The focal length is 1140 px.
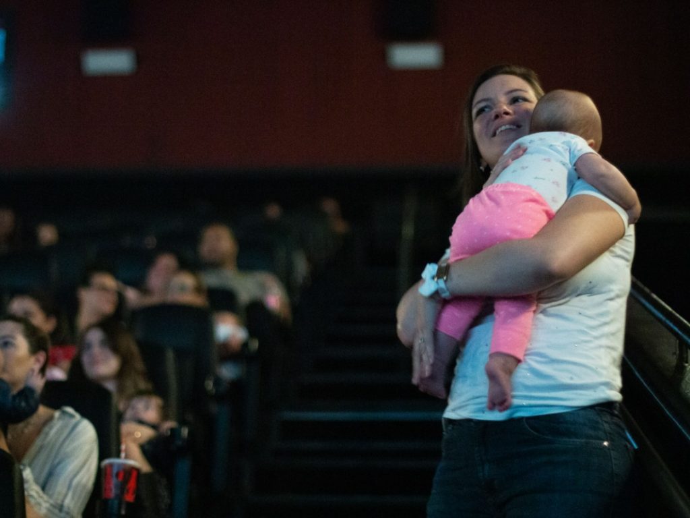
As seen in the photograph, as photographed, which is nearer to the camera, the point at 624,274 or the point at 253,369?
the point at 624,274

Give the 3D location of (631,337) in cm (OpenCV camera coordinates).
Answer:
(56, 15, 223)

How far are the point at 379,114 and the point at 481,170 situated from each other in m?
8.18

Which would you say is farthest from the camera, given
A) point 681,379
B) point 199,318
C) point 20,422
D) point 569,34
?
point 569,34

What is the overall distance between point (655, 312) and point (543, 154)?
0.60 meters

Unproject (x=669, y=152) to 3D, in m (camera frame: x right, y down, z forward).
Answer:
(2.74, -0.90, 9.65)

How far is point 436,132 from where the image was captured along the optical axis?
391 inches

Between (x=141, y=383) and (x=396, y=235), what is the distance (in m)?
5.43

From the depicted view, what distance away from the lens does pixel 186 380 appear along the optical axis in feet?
14.6

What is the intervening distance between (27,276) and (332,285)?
2.20 metres

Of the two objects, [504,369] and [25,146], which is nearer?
[504,369]

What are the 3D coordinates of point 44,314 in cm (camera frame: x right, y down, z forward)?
(-123, 23, 465)

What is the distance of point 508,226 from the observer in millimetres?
1572

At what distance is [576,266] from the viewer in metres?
1.51

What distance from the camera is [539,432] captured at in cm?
150

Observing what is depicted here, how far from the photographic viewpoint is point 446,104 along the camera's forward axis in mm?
9930

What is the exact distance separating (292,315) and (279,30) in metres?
4.39

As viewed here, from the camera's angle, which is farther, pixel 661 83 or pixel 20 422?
pixel 661 83

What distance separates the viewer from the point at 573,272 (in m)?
1.51

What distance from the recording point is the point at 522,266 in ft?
4.94

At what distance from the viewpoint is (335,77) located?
10.1 meters

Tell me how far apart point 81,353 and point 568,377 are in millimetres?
2827

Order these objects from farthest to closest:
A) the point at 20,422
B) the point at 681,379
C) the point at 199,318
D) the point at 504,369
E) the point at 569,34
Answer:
the point at 569,34 → the point at 199,318 → the point at 20,422 → the point at 681,379 → the point at 504,369
